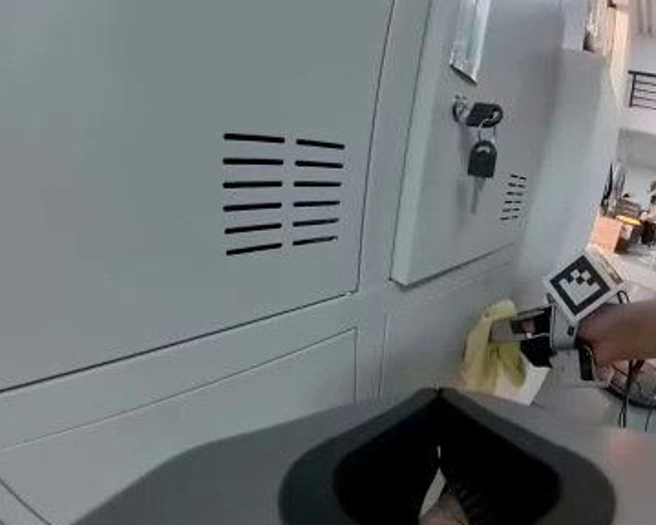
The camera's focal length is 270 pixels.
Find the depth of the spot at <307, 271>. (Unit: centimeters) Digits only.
17.5

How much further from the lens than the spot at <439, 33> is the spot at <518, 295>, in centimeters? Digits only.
25.4

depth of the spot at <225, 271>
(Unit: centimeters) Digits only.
14.9

